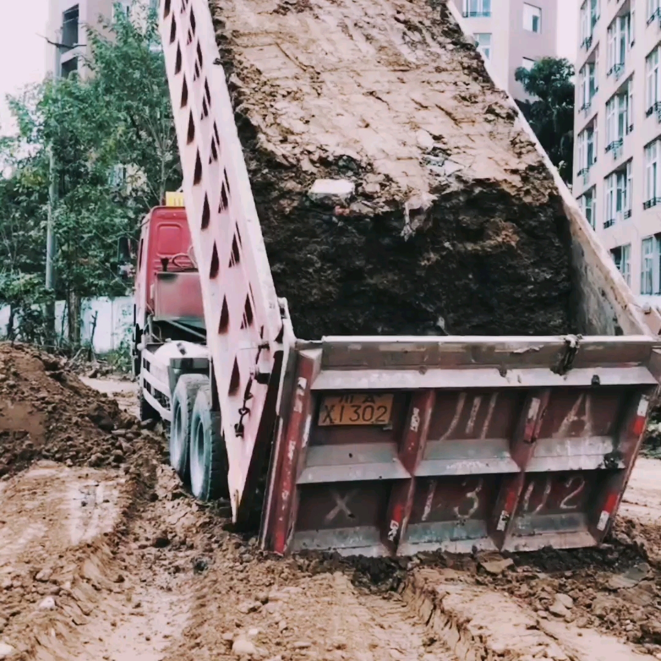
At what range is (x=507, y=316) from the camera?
555 centimetres

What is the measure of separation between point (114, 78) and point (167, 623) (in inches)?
731

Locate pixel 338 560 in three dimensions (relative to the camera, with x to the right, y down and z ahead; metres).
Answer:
(0.04, 1.12, 4.36)

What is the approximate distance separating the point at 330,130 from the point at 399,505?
8.00 ft

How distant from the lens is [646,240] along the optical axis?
76.7 ft

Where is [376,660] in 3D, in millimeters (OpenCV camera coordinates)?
(172, 1240, 3365)

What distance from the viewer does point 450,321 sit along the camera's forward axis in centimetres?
552

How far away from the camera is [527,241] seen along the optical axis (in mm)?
5531

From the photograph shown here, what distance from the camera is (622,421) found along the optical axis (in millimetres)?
4602

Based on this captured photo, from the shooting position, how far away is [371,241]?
5.37 meters

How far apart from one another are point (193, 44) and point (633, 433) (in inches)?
164

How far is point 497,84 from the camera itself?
621 centimetres

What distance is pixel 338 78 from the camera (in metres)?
6.00

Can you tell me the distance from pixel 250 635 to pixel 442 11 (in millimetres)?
5036

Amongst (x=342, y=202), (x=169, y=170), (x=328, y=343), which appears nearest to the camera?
(x=328, y=343)

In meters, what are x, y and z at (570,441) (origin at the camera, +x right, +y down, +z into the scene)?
(1.22, 0.57, 4.56)

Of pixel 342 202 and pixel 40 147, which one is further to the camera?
pixel 40 147

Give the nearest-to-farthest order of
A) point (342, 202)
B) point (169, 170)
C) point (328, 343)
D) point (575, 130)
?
point (328, 343), point (342, 202), point (169, 170), point (575, 130)

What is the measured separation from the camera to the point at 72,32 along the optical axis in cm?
3784

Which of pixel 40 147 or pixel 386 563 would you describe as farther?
pixel 40 147

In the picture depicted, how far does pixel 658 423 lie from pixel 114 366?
12.8 m

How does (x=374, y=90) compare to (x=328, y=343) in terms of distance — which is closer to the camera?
(x=328, y=343)

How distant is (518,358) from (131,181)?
59.5 ft
